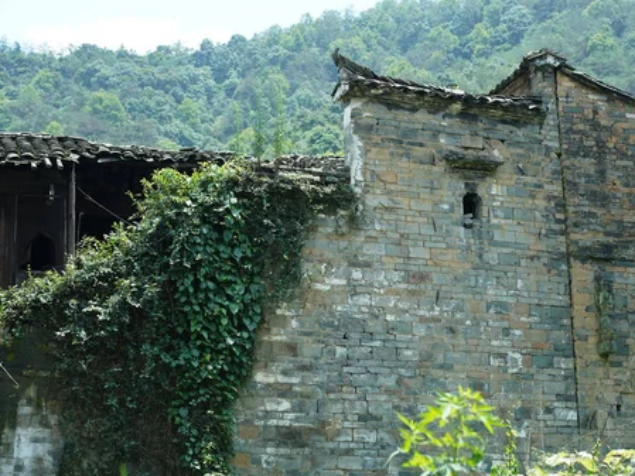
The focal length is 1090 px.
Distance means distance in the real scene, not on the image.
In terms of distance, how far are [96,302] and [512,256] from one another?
17.8 ft

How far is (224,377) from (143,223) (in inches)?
82.2

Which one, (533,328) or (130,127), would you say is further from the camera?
(130,127)

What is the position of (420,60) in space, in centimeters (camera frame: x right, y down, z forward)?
(490, -845, 5165)

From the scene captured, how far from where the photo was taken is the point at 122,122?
125 ft

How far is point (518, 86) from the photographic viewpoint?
15596 mm

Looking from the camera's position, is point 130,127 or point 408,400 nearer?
point 408,400

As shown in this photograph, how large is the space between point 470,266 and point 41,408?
5.59m

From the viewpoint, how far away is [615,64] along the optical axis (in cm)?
4711

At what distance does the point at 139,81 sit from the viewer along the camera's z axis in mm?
43621

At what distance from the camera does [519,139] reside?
1474cm

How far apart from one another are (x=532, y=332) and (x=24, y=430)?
643 cm

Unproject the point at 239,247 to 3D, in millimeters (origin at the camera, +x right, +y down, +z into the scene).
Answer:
(-927, 118, 13025)

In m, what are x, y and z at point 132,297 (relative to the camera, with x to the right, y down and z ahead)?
(-2.12, 0.68, 12.51)

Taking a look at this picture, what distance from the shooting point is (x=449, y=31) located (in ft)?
178

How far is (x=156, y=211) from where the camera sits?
42.9 ft

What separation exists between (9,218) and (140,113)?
25533mm

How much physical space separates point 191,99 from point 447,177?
29047 millimetres

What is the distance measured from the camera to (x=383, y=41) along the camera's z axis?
56.2 m

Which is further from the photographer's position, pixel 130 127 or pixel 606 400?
pixel 130 127

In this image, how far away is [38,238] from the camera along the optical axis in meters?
14.8
